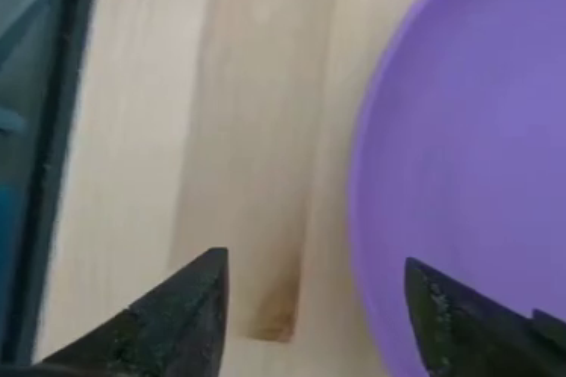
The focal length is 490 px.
For the next grasp on the purple plate @ (x=548, y=171), shift left or shift right?
right
How much more forward travel do the fingers need to be level with the purple plate @ (x=548, y=171) (centimeters)?
5.2 centimeters
